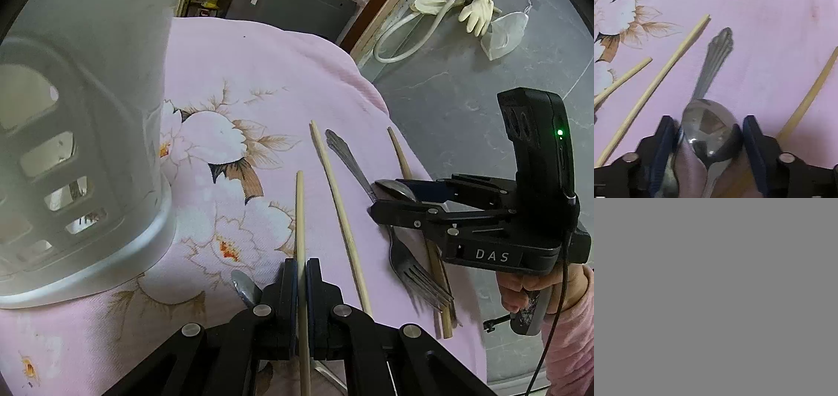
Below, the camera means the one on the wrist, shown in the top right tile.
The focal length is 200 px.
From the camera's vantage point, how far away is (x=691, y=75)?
0.14 meters

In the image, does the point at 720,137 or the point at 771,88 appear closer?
the point at 720,137

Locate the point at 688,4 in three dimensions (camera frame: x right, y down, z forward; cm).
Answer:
(-2.6, -8.8, 16.6)

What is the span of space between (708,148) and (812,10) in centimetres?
14.8

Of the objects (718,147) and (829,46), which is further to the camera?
(829,46)

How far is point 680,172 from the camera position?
0.12 metres

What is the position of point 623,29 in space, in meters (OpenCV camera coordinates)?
(-0.087, -0.063, 0.161)

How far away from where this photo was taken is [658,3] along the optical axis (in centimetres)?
16.8

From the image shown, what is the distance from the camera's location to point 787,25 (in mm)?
149

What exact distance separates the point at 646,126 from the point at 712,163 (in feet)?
0.18

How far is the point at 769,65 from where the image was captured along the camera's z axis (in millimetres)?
139

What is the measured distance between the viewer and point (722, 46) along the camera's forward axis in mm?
148

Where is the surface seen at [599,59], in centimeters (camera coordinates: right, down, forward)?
(-10.6, -3.3, 15.2)

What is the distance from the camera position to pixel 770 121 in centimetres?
12.6

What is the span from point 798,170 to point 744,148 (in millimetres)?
50

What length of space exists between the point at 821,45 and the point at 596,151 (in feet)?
0.65

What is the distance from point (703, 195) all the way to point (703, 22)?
136 mm

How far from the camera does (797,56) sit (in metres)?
0.14

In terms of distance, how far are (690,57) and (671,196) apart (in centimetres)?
10.3

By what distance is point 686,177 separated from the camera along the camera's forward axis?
11.7 cm
